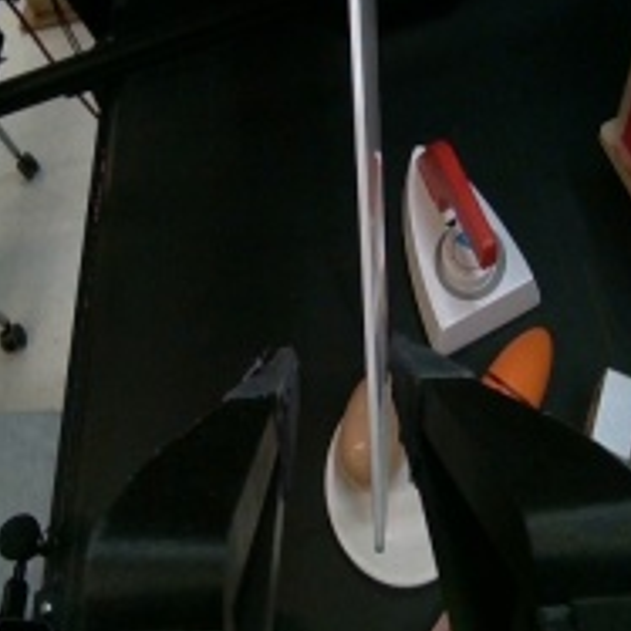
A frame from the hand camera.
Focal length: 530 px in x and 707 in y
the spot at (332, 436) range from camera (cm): 37.1
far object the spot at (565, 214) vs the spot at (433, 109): spot at (433, 109)
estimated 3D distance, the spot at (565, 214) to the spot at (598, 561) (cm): 35.5
